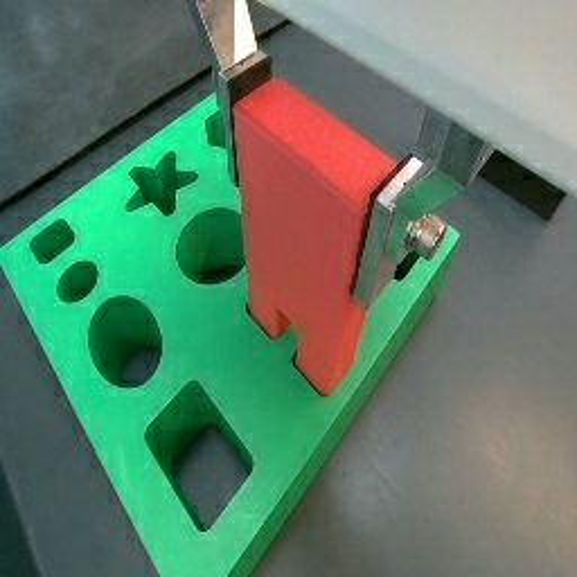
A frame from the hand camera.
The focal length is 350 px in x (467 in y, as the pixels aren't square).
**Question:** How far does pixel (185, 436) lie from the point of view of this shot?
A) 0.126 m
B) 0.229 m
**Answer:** B)

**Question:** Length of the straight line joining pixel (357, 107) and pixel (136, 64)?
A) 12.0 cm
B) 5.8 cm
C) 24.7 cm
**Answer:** C)

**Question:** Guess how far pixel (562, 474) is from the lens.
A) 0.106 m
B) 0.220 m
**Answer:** B)

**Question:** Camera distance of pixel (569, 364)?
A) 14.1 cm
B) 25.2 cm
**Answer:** B)

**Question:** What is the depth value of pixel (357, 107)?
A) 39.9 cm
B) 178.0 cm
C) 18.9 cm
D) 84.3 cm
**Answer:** A)

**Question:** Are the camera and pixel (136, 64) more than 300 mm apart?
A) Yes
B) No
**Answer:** A)

